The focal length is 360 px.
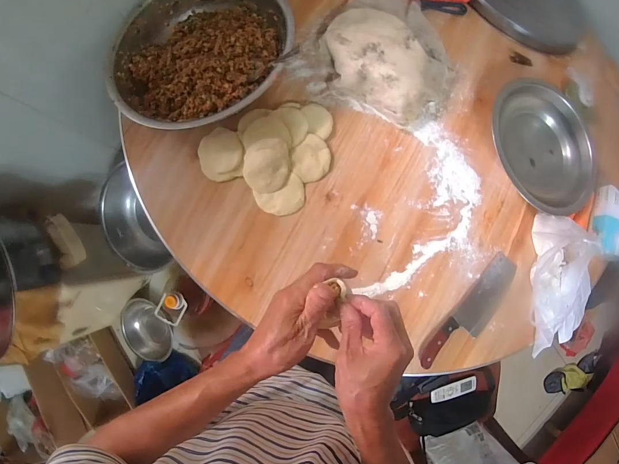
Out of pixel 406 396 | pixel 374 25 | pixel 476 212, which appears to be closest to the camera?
pixel 374 25

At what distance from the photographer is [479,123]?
2.237ft

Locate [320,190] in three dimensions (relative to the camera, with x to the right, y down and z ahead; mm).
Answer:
(22, -80, 675)

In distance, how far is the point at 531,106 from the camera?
2.090 feet

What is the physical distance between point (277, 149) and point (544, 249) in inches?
23.34

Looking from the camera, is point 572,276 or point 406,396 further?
point 406,396

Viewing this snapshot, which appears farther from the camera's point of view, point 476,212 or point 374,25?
point 476,212

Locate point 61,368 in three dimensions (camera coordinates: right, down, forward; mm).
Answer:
(-1062, 559, 1159)

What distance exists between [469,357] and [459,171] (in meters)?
0.387

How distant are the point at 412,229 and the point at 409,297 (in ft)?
0.433

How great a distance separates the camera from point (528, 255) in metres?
0.669

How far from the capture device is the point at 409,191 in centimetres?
67.5

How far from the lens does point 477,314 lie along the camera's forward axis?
2.170 feet

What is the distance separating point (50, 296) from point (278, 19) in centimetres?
83.6

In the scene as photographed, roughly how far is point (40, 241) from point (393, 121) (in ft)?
3.067

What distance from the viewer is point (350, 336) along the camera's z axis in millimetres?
354

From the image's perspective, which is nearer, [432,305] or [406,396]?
[432,305]

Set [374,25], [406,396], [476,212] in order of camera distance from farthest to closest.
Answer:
1. [406,396]
2. [476,212]
3. [374,25]

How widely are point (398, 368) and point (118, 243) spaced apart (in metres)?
1.051

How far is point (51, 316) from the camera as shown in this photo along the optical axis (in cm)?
71.5

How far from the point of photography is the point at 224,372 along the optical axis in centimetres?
34.3

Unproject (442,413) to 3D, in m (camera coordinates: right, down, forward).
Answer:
(0.424, 0.553, 0.941)

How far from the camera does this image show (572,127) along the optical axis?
0.637m
